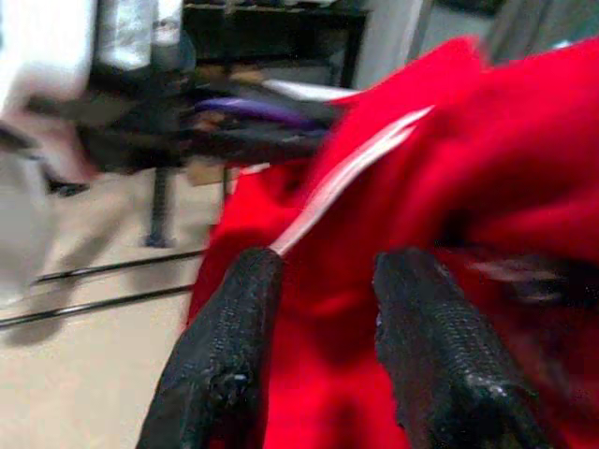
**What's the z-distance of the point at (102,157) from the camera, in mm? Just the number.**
153

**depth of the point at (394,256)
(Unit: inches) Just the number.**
3.6

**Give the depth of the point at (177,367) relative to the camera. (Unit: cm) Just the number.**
6.2

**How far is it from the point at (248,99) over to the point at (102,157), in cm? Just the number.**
6.4

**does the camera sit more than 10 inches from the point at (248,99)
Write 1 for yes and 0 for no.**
0

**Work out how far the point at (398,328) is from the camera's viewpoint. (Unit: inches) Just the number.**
3.0

